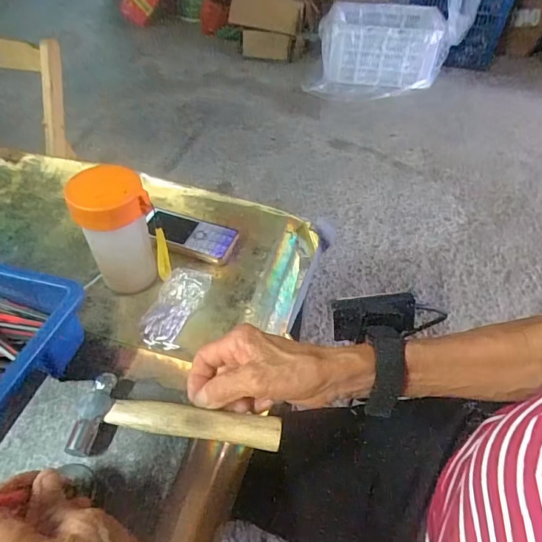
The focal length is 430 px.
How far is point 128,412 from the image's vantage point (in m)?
0.324

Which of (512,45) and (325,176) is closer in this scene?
(325,176)

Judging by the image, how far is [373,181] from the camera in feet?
5.235

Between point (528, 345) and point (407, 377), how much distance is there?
89 mm

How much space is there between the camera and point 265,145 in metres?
1.699

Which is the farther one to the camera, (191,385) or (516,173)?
(516,173)

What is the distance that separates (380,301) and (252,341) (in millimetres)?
113

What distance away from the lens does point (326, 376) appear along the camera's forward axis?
303mm

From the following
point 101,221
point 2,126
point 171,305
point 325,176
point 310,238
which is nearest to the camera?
point 101,221

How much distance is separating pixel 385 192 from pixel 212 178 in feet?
2.048

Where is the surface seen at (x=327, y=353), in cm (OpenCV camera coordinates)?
(4.1, 6.0, 31.3)

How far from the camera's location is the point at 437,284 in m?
1.246

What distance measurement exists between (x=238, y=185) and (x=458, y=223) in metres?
0.761

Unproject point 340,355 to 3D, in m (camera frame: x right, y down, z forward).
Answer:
(0.050, 0.061, 0.312)

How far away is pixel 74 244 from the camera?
53.9 centimetres

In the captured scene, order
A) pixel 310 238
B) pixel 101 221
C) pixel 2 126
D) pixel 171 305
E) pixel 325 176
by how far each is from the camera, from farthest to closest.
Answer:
pixel 2 126 → pixel 325 176 → pixel 310 238 → pixel 171 305 → pixel 101 221

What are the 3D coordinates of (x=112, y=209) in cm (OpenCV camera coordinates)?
(-14.5, -5.7, 39.7)

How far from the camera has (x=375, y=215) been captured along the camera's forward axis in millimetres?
1450

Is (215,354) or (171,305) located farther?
(171,305)

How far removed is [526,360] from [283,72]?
210.6cm

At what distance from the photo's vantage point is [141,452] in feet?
1.044

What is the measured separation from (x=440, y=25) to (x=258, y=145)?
3.907ft

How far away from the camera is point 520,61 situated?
2254mm
